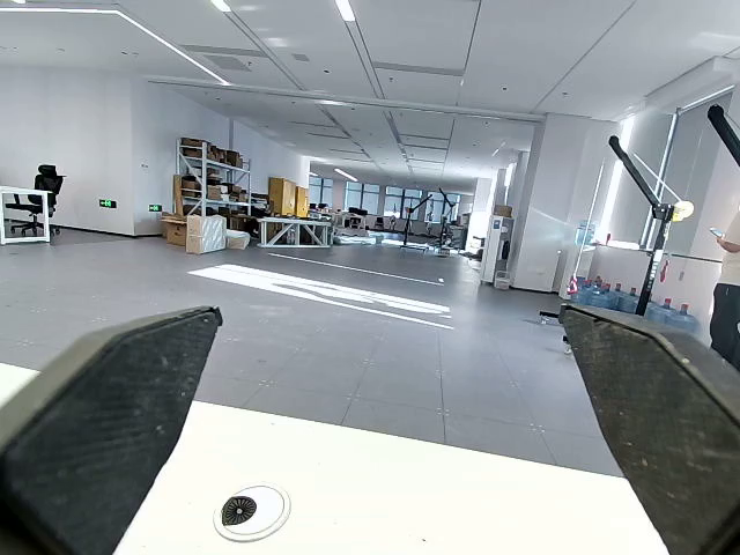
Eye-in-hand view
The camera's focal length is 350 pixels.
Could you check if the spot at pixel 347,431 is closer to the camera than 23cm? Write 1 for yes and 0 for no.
0
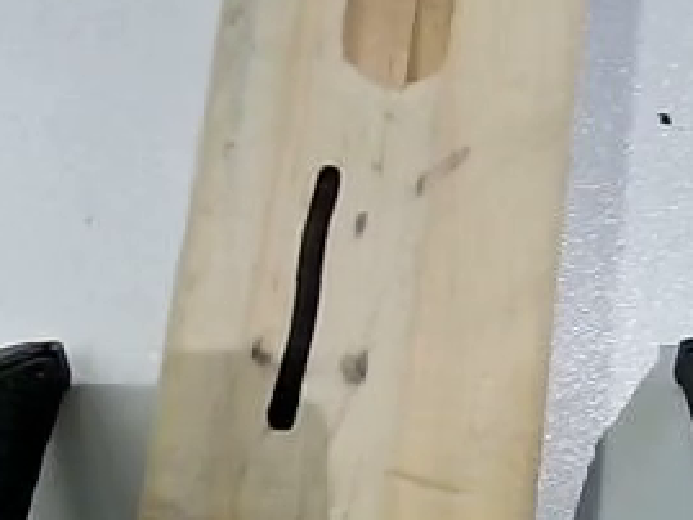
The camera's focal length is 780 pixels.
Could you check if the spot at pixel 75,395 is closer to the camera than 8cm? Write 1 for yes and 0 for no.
0
